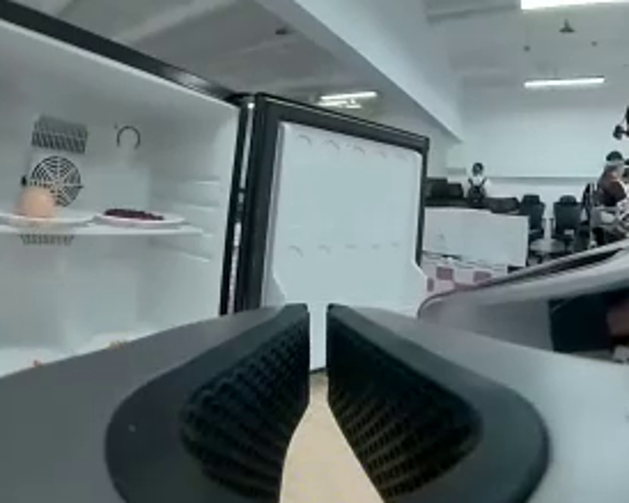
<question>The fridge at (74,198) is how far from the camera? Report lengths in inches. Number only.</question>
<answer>19.5</answer>
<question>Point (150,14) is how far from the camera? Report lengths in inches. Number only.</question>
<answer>134.8</answer>
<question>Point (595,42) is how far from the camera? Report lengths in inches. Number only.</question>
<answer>134.1</answer>
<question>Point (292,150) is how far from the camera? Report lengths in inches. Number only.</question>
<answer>20.7</answer>
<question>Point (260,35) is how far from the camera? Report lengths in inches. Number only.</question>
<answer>144.0</answer>
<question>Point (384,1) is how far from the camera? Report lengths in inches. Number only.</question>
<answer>99.6</answer>
